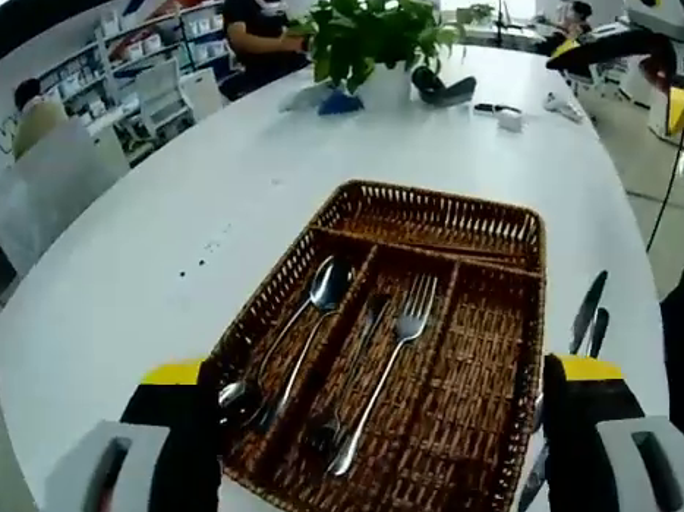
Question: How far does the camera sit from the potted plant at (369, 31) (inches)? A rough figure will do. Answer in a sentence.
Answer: Measured from the camera, the potted plant at (369, 31) is 20 inches away.

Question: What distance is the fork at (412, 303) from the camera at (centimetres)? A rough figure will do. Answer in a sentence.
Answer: In this image, the depth of the fork at (412, 303) is roughly 30 centimetres.

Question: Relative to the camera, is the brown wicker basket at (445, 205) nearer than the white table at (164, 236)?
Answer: yep

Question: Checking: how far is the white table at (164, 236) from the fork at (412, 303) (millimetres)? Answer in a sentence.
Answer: A string stretched from the white table at (164, 236) to the fork at (412, 303) would measure 420 millimetres.

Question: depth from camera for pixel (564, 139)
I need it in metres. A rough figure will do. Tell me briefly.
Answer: The distance from the camera to pixel (564, 139) is 0.50 metres.

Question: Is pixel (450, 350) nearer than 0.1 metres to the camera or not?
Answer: nope

